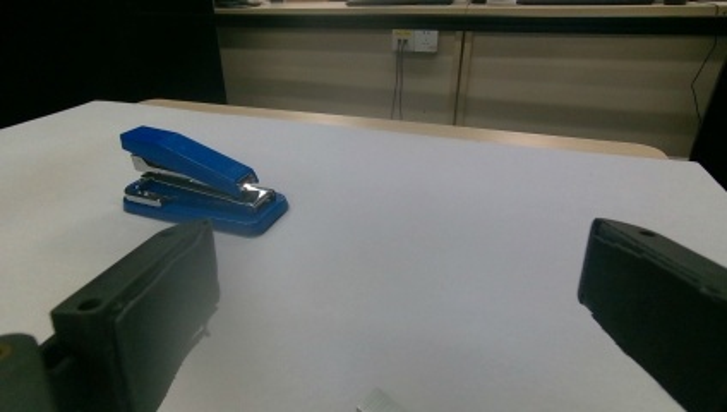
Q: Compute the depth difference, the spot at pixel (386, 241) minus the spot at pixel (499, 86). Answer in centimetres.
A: -112.9
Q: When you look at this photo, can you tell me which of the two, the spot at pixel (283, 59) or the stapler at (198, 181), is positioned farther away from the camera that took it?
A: spot at pixel (283, 59)
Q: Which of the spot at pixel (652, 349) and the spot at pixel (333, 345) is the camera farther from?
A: spot at pixel (333, 345)
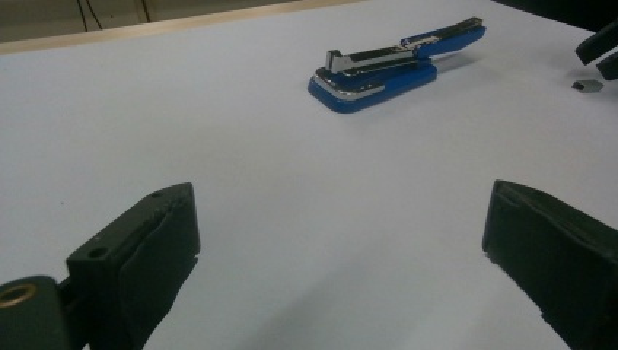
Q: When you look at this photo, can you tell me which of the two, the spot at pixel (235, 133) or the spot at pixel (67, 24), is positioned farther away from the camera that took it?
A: spot at pixel (67, 24)
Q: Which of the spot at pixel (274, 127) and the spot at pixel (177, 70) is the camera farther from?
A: spot at pixel (177, 70)
